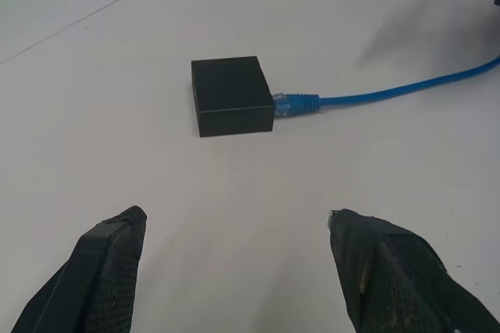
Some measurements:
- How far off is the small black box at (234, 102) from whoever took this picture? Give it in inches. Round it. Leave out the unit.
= 8
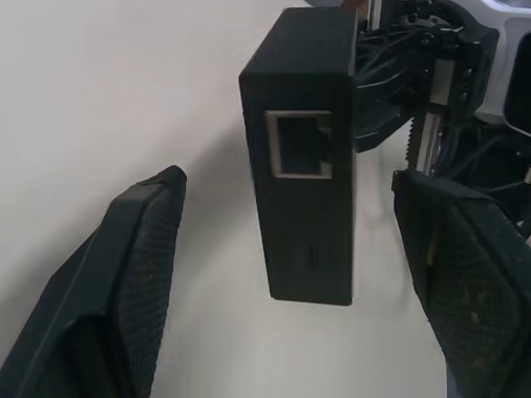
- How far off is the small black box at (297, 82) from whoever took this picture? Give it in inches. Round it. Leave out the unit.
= 3
